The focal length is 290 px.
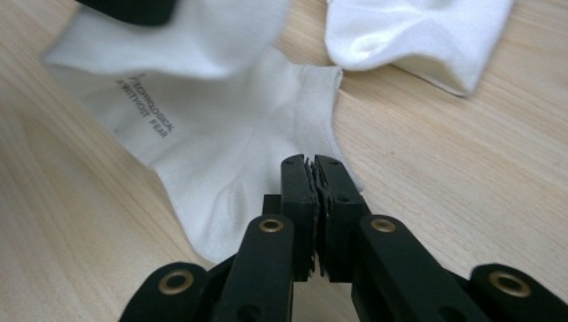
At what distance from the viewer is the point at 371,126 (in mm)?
128

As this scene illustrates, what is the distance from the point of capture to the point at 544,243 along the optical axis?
10.2 cm

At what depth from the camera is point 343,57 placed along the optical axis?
0.445 ft

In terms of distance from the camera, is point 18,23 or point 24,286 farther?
point 18,23

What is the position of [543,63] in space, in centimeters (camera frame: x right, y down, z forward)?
(12.3, -4.6, 13.7)

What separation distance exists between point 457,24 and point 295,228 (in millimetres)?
129

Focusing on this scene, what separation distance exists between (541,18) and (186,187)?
193mm

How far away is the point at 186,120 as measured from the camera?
114 millimetres

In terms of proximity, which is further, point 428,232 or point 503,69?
point 503,69

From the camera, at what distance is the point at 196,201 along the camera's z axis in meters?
0.099

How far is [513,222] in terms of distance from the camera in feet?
0.348

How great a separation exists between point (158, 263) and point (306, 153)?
0.223ft

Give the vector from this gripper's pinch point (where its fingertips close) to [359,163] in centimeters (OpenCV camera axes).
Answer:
(2.3, -0.6, 0.8)

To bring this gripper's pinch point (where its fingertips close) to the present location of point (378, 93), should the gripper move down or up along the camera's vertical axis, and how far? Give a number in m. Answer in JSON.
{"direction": "up", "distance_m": 0.038}

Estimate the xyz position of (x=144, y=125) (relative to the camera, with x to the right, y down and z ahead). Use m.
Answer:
(-0.053, -0.013, 0.111)

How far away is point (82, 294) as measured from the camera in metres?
0.104

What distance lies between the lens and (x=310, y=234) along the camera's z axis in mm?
75

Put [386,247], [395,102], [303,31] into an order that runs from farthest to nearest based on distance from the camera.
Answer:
1. [303,31]
2. [395,102]
3. [386,247]

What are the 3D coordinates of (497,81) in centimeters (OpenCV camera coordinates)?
(9.9, -3.7, 13.4)

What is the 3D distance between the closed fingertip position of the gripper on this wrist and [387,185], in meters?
0.033

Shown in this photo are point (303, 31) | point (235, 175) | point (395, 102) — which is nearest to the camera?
point (235, 175)

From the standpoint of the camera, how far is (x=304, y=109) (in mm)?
113

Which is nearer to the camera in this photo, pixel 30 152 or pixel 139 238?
pixel 139 238

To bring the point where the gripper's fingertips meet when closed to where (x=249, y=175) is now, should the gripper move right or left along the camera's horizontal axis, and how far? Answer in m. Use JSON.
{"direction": "left", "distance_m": 0.020}

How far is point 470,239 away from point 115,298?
12.9 centimetres

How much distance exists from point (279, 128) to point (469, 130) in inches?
3.23

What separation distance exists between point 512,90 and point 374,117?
0.213 ft
